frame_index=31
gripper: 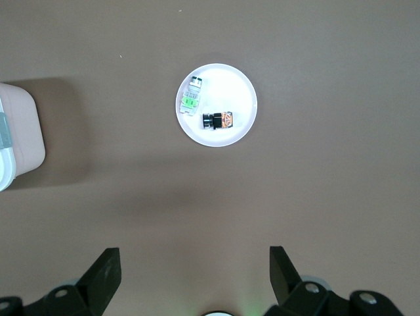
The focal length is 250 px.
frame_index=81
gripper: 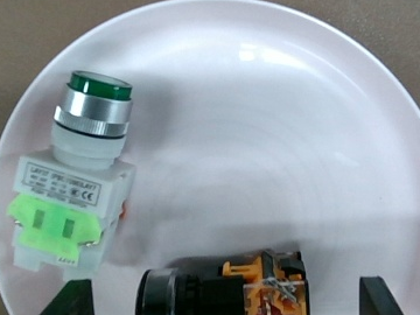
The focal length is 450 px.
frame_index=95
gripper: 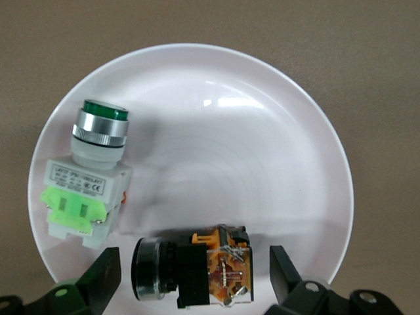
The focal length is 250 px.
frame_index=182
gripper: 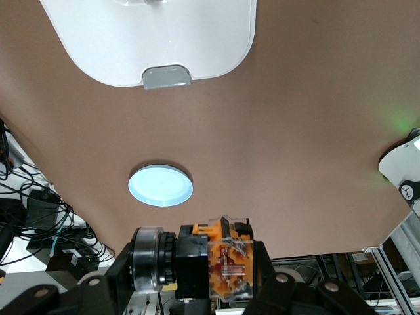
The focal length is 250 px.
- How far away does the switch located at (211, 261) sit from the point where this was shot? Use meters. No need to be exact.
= 0.13
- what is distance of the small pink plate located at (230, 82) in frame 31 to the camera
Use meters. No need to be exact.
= 0.58
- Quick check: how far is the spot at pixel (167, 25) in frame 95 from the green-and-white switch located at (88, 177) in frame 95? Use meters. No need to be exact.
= 0.10
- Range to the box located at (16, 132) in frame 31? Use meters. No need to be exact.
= 0.51
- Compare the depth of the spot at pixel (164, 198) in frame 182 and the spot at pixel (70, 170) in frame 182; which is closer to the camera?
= spot at pixel (70, 170) in frame 182
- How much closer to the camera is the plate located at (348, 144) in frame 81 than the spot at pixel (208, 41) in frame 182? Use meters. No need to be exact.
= 0.13
